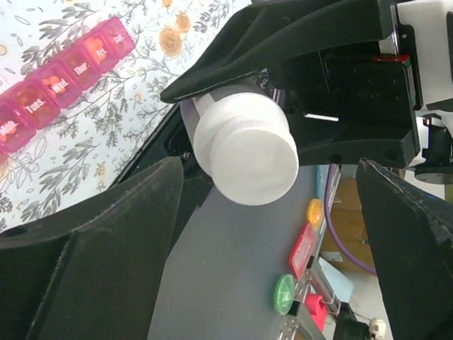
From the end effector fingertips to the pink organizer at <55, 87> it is 265 millimetres.
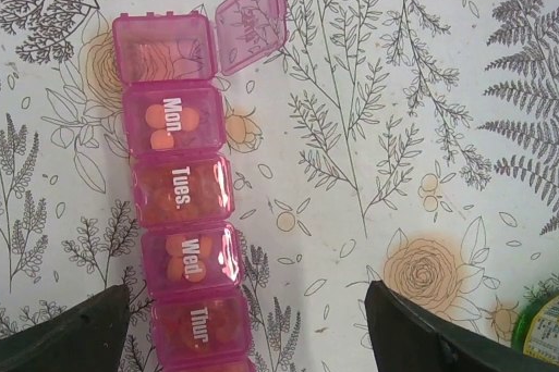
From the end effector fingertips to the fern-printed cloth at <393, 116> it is 123 millimetres.
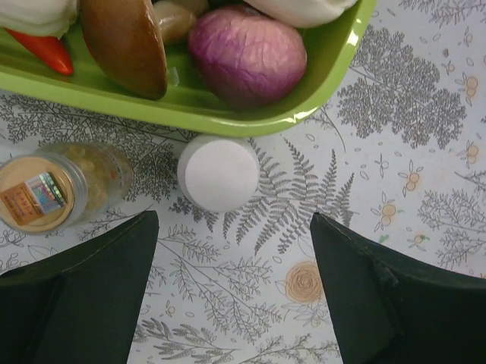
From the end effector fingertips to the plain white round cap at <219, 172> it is 26 millimetres.
